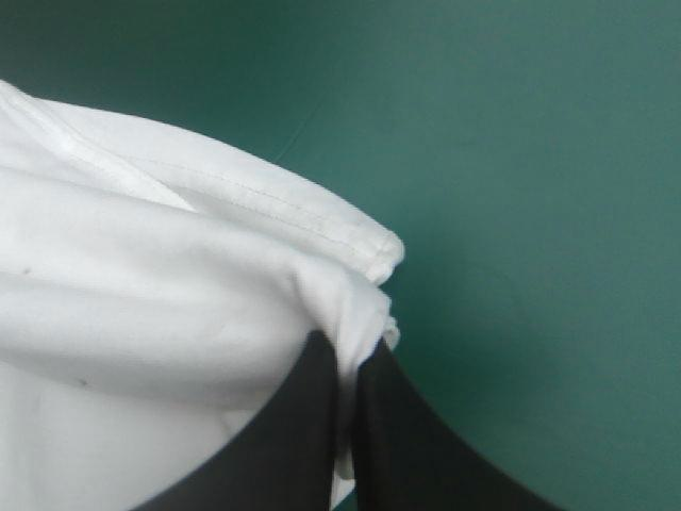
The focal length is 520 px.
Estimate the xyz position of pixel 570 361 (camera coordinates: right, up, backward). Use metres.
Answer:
(0.073, -0.041, -0.167)

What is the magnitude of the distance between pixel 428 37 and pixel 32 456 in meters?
0.18

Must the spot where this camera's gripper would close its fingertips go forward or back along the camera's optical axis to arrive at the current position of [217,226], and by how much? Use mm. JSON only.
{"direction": "forward", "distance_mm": 28}

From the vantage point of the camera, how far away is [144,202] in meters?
0.16

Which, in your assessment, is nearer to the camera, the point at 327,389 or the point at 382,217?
the point at 327,389

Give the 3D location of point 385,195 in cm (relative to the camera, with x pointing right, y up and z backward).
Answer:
(1.6, 1.2, -17.7)

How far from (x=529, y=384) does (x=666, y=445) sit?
1.72 inches

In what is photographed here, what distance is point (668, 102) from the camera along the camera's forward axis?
0.552ft

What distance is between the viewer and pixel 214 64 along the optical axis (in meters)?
0.19

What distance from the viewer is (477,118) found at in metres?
0.17

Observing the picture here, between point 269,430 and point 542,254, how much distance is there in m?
0.12

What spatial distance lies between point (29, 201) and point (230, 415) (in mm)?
89

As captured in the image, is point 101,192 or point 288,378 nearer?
point 288,378

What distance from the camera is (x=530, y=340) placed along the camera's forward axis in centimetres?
16.9

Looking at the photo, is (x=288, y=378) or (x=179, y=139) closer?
(x=288, y=378)

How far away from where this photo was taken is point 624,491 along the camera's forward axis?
0.16 metres

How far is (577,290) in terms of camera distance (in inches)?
6.61

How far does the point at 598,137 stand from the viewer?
0.558 ft

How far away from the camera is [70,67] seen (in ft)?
0.64

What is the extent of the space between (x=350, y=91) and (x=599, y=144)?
0.272ft

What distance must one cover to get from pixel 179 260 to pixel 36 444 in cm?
6.9

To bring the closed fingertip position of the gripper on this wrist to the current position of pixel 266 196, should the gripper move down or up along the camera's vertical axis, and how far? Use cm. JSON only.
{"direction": "up", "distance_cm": 4.3}

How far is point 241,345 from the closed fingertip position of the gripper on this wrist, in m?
0.03

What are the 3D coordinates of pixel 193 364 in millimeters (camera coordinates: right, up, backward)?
(-40, -36, -144)

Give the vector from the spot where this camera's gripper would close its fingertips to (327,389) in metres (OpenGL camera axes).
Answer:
(-0.003, 0.005, 0.031)
